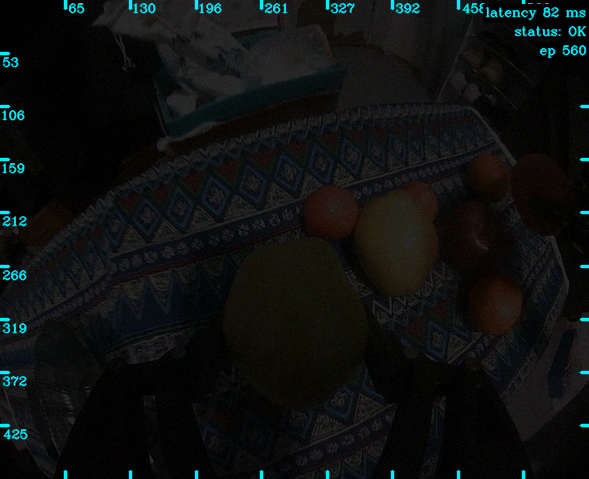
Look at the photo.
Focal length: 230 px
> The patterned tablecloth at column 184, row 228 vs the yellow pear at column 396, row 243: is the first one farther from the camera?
Yes
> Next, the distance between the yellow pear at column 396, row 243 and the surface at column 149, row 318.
~19 cm
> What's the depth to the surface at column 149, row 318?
~15 cm
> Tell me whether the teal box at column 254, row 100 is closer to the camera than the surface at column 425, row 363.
No
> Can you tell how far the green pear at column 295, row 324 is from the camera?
~7 cm
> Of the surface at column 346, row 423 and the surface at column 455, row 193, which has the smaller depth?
The surface at column 346, row 423
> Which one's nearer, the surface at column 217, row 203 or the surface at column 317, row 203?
The surface at column 317, row 203
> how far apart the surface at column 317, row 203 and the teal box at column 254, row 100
~26 cm
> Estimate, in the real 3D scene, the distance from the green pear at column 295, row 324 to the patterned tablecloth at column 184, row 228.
~16 cm
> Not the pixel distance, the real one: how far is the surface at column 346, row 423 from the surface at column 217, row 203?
~22 cm
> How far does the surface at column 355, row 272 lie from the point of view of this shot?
~19 cm
